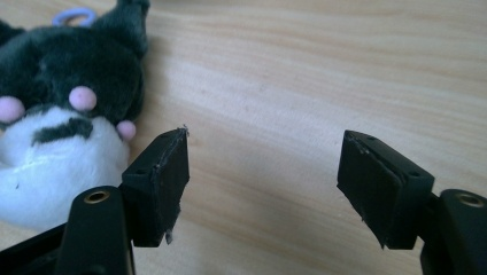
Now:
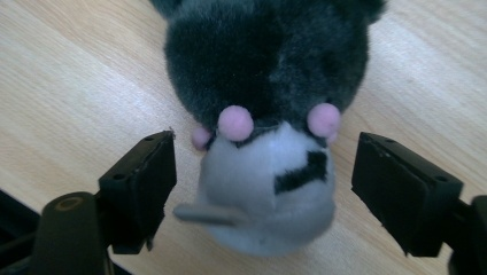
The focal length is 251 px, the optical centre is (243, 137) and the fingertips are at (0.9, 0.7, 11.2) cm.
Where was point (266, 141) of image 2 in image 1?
[32, 116]
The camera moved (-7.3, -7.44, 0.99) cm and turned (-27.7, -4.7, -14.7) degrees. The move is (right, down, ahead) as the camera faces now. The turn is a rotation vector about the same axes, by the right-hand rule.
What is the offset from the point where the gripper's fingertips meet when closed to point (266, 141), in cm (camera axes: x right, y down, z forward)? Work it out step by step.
Match in image 1: (32, 116)
Lens distortion: small
With the camera's turn undone = (32, 116) rotated by (27.7, 4.7, 14.7) degrees = (52, -80)
Shift in y = -80 - 141 = -221 px
Pixels from centre = -80 - 137 = -217 px
Depth = (focal length × move down - pixels from centre × move ahead) / shift = (251 × (-7.44) - (-217) × 0.99) / (-221) = (-1867.44 - (-214.83)) / (-221) = -1652.61 / (-221) = 7.5 cm
Right of the camera = (x - centre x) × depth / focal length = (266 - 243) × 7.5 / 251 = 0.7 cm
Down from the camera = (y - centre y) × depth / focal length = (141 - 137) × 7.5 / 251 = 0.1 cm
From the fingertips = (right, down, depth) - fingertips = (0.7, 0.1, 7.5) - (0.9, 0.7, 11.2) = (-0.2, -0.6, -3.7) cm
Between the fingers? maybe
